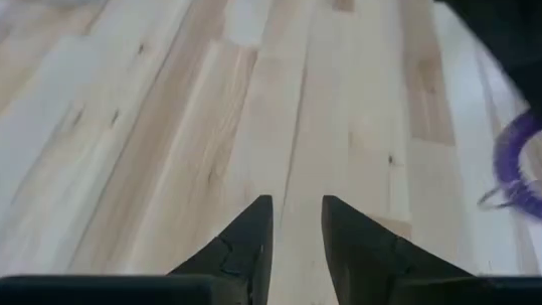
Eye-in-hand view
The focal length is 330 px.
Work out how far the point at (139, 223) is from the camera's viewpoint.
20.8 cm
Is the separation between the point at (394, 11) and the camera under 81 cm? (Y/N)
Y
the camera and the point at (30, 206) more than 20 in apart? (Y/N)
N
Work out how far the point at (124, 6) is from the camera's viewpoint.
31.8 cm
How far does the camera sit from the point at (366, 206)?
22.9 cm
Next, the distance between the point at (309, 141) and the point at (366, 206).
6.5 cm
